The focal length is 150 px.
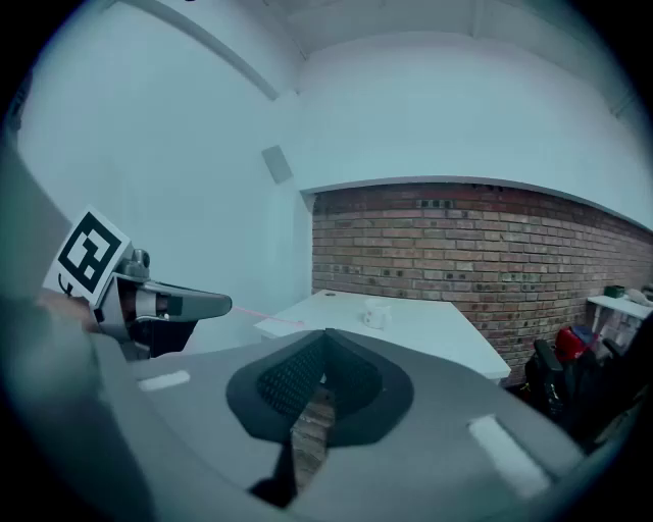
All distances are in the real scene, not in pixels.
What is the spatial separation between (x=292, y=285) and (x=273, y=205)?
53.3cm

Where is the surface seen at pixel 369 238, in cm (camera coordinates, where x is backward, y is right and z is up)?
(-92.0, 26.3, 12.6)

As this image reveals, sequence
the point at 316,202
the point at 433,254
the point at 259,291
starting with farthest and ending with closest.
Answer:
1. the point at 316,202
2. the point at 259,291
3. the point at 433,254

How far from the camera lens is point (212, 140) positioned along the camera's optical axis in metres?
0.534

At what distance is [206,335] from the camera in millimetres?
575

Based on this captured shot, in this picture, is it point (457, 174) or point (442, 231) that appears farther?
point (442, 231)

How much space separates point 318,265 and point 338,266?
0.471 feet

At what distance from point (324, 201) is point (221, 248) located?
71.2 cm

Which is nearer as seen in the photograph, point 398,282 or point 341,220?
point 398,282

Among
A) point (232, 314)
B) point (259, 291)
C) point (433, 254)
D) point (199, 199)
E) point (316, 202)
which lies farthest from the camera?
point (316, 202)

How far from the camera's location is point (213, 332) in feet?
1.993

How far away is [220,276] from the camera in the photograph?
0.666m

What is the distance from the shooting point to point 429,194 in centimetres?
76.4

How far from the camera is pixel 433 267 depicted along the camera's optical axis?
773mm

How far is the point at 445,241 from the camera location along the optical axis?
740mm

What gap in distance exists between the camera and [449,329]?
0.446 meters

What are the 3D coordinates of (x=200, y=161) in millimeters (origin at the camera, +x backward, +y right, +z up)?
(-514, -575, 443)

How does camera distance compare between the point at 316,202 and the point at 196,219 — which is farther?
the point at 316,202

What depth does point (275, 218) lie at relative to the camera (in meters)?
0.955

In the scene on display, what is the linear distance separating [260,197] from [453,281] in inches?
48.18

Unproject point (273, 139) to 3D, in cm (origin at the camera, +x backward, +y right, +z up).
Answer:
(-81.1, -33.8, 76.4)

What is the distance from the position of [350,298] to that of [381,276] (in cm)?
22.5

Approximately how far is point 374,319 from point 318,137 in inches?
43.39
